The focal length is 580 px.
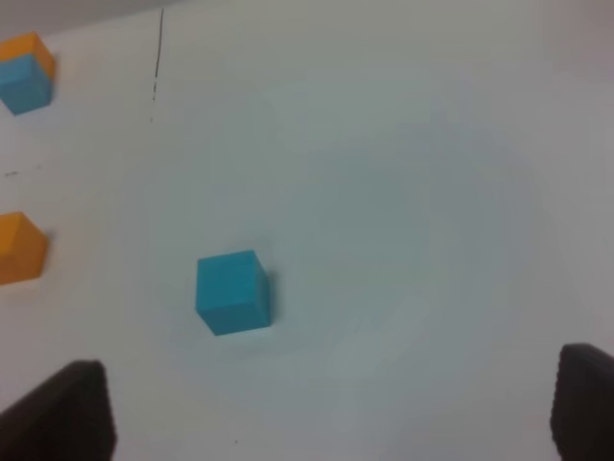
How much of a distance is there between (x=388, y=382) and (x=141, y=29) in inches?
20.63

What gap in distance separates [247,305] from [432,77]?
0.300 meters

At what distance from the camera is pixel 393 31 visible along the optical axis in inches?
23.82

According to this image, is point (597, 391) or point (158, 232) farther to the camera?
point (158, 232)

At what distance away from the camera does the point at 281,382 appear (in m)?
0.390

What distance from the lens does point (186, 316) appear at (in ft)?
1.425

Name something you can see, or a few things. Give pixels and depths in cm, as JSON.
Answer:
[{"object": "cyan block", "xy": [232, 293], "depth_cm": 38.9}]

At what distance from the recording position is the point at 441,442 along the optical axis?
351mm

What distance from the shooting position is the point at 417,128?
512 mm

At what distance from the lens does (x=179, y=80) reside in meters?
0.617

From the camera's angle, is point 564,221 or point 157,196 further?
point 157,196

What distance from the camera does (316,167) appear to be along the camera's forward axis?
50.6 centimetres

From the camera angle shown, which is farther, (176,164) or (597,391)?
(176,164)

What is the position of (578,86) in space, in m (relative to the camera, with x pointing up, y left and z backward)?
(0.128, -0.239, -0.509)

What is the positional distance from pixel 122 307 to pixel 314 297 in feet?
0.492

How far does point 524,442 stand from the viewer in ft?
1.125

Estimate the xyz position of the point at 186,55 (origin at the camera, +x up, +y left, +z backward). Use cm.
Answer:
(19.7, 13.1, -64.2)

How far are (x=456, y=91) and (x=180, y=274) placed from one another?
0.296 m
